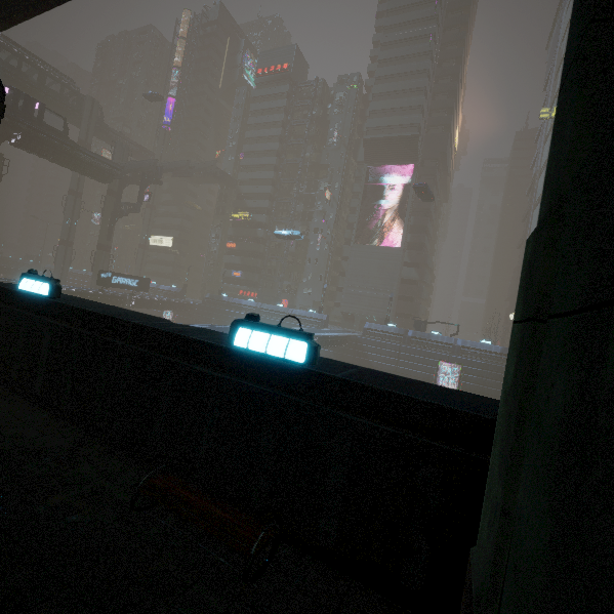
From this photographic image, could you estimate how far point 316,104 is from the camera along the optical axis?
2645 inches

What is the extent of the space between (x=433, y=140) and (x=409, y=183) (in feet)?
53.6

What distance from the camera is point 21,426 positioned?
17.5 feet

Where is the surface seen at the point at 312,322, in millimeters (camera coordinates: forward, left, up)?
(49843, -727, -2272)

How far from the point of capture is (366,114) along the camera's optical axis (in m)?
63.1

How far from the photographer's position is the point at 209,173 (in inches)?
2609

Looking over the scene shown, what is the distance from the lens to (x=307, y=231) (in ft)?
214

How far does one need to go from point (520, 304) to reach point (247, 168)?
74153 mm

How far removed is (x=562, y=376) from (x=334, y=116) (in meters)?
73.7

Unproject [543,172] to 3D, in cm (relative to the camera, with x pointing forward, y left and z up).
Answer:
(5551, -3964, 2259)

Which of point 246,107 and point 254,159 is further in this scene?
point 246,107

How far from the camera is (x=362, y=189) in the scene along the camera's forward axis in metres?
59.2

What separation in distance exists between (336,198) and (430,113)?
21.8 meters

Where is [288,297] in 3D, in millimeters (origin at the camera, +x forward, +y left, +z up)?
(65651, 3763, 1926)

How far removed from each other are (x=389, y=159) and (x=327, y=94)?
79.0 feet

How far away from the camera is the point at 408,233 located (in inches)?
2283

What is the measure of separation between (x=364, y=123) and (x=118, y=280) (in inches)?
2062

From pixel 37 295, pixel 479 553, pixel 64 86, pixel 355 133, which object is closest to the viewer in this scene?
pixel 479 553

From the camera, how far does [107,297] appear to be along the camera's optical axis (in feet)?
147

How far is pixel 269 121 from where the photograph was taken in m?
67.0

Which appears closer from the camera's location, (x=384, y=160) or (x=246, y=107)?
(x=384, y=160)

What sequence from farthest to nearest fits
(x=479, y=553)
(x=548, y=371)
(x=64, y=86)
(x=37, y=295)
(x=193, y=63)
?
(x=193, y=63)
(x=64, y=86)
(x=37, y=295)
(x=479, y=553)
(x=548, y=371)

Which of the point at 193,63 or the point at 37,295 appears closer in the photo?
the point at 37,295
